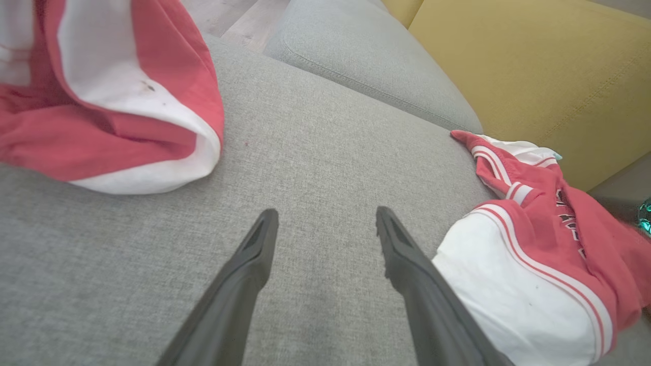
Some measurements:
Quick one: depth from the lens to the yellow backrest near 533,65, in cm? 58.2cm
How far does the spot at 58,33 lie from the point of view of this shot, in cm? 8.6cm
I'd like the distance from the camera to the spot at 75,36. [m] 0.089m
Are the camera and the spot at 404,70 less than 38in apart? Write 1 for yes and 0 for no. 1
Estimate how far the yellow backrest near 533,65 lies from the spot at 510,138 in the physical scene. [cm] 18.3cm
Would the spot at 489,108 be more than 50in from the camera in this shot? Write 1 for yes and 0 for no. 0
